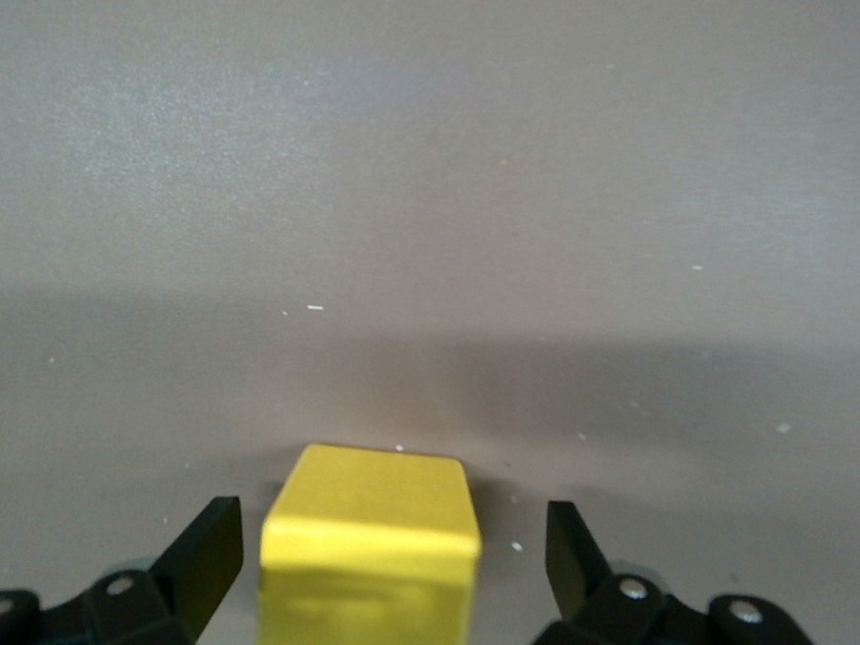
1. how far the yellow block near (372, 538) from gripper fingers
It's 4.6 cm.
